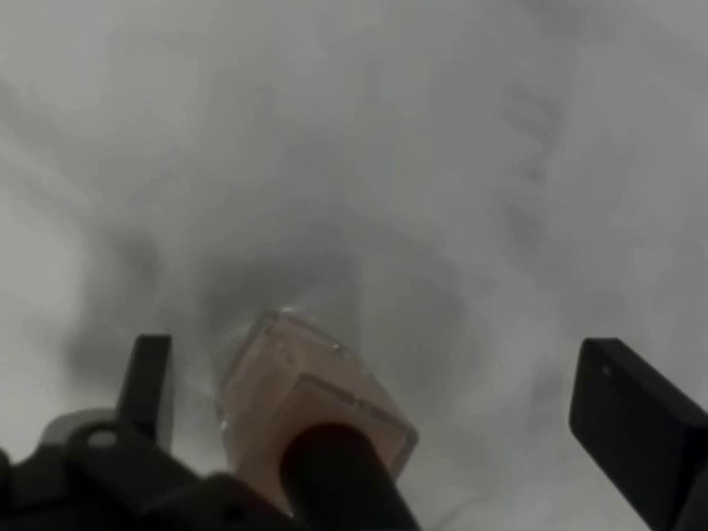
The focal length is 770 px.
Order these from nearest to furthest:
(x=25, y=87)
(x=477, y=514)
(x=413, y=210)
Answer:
(x=25, y=87) → (x=413, y=210) → (x=477, y=514)

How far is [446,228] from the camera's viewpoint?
0.609 feet

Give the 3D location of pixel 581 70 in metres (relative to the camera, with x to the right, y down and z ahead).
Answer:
(0.050, -0.044, 0.184)

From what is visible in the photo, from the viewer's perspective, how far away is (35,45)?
15.4 cm

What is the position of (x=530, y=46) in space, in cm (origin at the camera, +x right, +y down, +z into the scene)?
(3.8, -4.9, 18.0)

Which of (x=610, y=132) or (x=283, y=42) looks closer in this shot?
(x=283, y=42)

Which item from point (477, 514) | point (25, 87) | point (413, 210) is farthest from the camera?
point (477, 514)

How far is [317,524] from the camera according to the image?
12.7 centimetres

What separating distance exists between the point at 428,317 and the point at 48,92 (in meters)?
0.10

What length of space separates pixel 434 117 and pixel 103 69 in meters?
0.07

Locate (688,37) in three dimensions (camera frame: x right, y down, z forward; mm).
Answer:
(74, -52, 189)

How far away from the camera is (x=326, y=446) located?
0.14 meters

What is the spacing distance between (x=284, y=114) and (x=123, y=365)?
0.07 m

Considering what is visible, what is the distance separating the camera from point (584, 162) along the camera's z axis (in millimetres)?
190

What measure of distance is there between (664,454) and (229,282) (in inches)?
3.60

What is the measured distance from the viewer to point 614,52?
0.19 metres

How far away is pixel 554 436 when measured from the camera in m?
0.21

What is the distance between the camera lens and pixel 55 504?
0.347ft

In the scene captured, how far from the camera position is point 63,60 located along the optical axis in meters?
0.16

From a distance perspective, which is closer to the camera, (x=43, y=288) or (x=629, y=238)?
(x=43, y=288)

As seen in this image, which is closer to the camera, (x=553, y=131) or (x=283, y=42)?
(x=283, y=42)

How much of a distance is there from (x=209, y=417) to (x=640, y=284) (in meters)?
0.11

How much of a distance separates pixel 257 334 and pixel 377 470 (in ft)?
0.17
